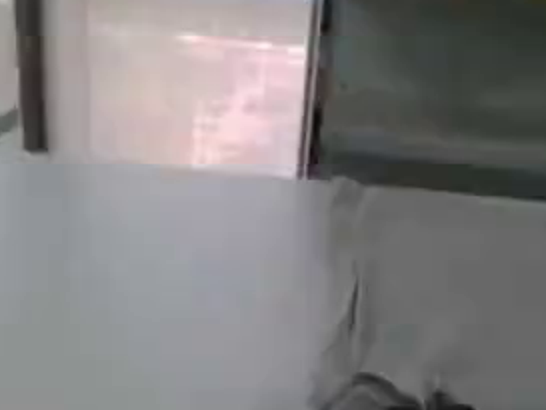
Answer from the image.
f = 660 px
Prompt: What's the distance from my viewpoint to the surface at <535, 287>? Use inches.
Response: roughly 17.7 inches

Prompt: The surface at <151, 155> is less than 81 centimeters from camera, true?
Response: no

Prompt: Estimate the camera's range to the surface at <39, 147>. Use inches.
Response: roughly 72.2 inches

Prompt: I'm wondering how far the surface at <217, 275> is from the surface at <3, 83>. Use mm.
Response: roughly 1550 millimeters

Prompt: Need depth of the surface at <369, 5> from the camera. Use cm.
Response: roughly 145.1 centimeters

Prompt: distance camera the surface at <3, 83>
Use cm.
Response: roughly 180.7 centimeters

